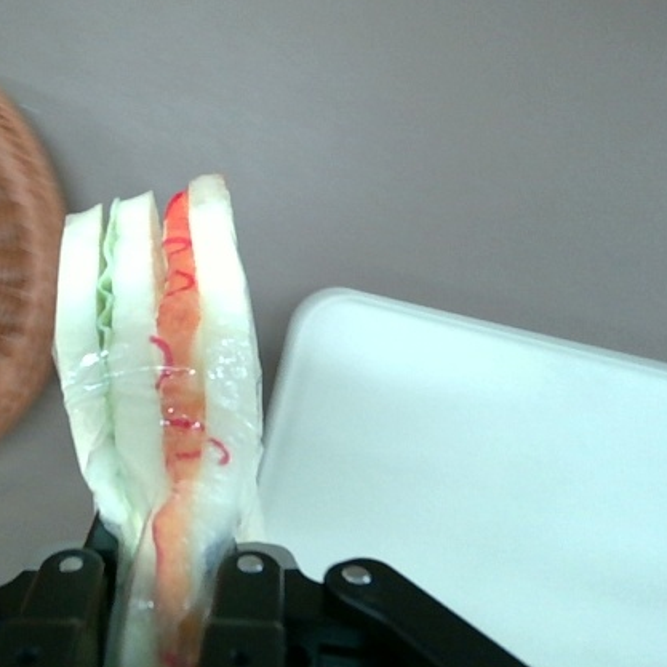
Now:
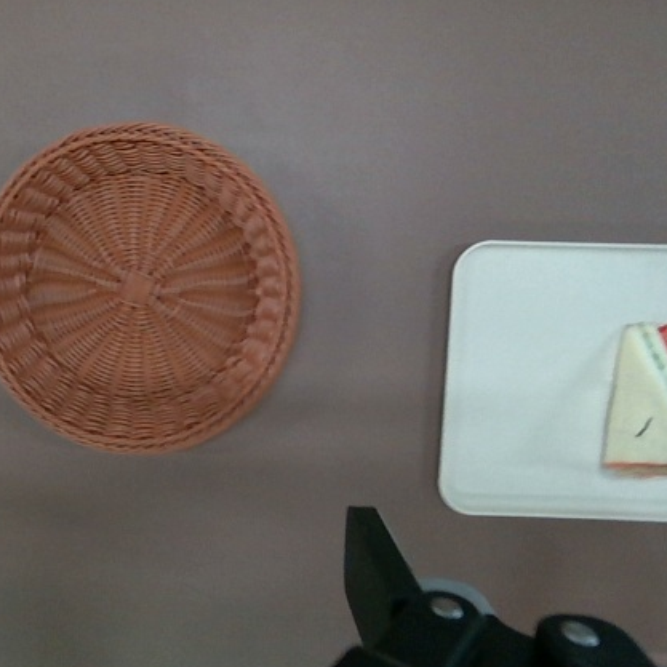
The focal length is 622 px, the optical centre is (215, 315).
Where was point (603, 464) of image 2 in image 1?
hidden
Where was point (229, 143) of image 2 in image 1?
[33, 85]
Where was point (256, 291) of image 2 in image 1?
[24, 295]
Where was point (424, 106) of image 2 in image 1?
[304, 94]
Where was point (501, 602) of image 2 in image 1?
out of view
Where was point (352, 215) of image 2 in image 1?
hidden
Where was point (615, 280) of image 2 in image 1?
[499, 376]
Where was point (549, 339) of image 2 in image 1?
[402, 435]
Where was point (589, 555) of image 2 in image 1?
out of view
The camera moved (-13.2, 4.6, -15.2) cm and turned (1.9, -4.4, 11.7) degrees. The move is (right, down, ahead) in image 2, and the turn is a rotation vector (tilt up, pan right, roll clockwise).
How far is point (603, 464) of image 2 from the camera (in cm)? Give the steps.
Match in image 1: hidden, so can't triangulate
Estimated depth ≈ 59.7 cm
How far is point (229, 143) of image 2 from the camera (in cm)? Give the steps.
Match in image 1: (33, 85)
Lens distortion: small
Corrected for the turn = (33, 85) rotated by (-1.9, 4.4, -11.7) degrees = (46, 148)
Parallax in x = 46 − 229 = -183 px
Pixels from centre = 46 − 215 = -169 px
Depth = (focal length × move right − pixels from centre × move ahead) ÷ parallax = (622 × (-13.2) − (-169) × (-15.2)) ÷ (-183) = (-8210.4 − 2568.8) ÷ (-183) = -10779.2 ÷ (-183) = 58.9 cm
